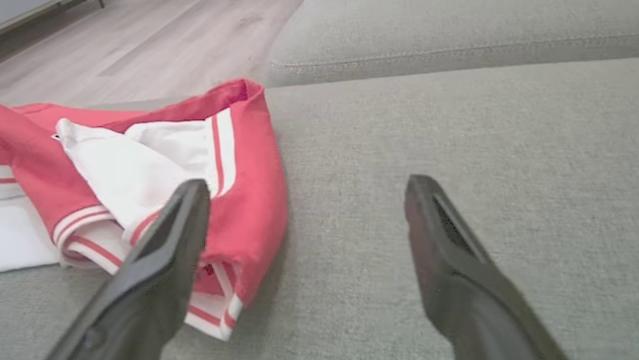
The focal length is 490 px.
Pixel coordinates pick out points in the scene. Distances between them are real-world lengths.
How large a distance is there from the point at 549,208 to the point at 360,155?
0.363 feet

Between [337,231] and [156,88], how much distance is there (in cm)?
144.7

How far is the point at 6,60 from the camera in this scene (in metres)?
2.216

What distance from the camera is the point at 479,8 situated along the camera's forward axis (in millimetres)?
584

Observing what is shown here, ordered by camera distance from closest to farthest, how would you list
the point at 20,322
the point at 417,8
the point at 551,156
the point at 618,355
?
the point at 618,355, the point at 20,322, the point at 551,156, the point at 417,8

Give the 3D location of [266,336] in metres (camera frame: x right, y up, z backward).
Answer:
(-0.022, -0.066, -0.207)

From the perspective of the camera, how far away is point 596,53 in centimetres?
52.3

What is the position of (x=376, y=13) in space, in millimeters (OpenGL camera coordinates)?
(74, 219, -628)

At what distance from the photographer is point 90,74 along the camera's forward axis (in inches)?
71.28

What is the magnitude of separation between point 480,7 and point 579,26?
4.45 inches

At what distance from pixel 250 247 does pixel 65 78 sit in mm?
1924

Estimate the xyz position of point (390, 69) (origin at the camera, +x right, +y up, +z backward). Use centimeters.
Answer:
(8.5, 13.2, -57.5)

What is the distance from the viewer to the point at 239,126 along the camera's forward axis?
31.0 cm

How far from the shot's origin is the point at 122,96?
155.9cm

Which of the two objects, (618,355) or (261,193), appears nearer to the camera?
(618,355)

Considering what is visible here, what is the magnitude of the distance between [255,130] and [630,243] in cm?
20.7

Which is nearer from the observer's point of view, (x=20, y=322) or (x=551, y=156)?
(x=20, y=322)

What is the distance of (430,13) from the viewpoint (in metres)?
0.602

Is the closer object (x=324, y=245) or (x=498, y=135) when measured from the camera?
(x=324, y=245)

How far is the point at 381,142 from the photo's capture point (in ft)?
1.022

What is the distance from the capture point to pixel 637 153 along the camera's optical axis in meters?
0.265

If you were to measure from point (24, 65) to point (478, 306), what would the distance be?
2493 mm

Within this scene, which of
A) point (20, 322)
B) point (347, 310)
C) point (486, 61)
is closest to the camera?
point (347, 310)
